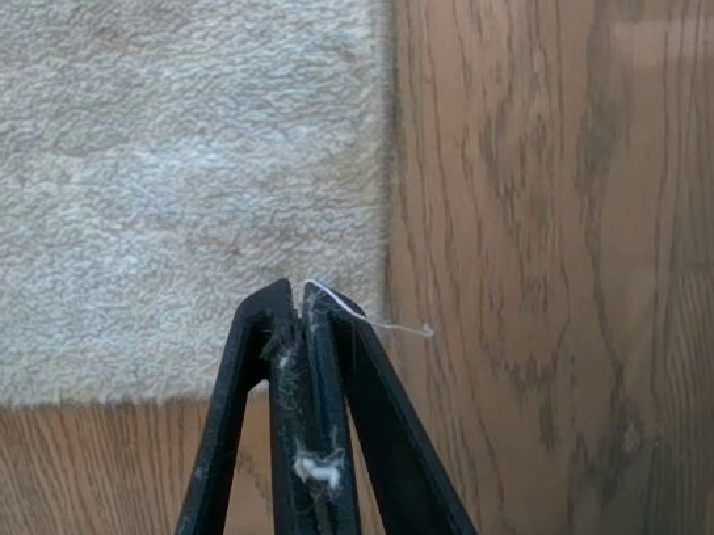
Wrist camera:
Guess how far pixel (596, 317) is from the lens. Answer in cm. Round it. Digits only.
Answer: 48
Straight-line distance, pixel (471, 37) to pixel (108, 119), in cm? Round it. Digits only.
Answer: 18
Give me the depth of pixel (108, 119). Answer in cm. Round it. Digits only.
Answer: 40
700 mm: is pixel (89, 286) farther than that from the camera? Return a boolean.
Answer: false
